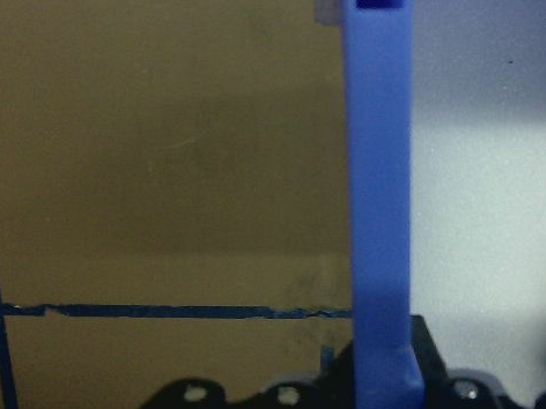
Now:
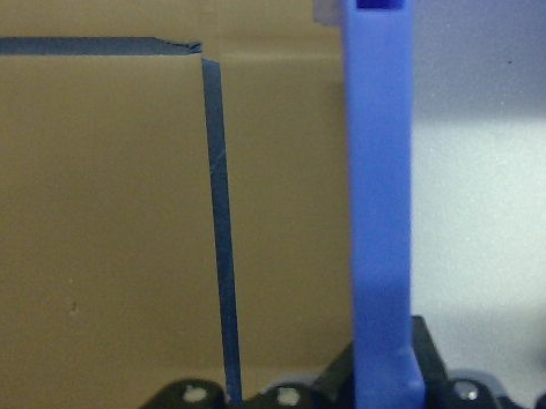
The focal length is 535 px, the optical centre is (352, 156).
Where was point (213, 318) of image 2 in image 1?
out of view
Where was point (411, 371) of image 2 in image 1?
moved
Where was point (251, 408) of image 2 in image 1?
on the gripper
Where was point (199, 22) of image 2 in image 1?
out of view
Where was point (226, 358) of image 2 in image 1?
out of view
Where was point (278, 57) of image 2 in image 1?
out of view
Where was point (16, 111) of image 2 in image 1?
out of view
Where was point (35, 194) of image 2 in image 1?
out of view
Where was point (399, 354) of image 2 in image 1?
moved
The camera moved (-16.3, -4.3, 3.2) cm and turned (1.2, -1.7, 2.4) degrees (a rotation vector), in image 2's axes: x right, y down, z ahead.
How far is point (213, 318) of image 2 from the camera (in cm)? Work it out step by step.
In image 1: out of view, so can't triangulate
Depth: about 33.6 cm
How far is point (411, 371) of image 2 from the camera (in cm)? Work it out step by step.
In image 1: it moved, so can't triangulate
Depth: about 11.2 cm
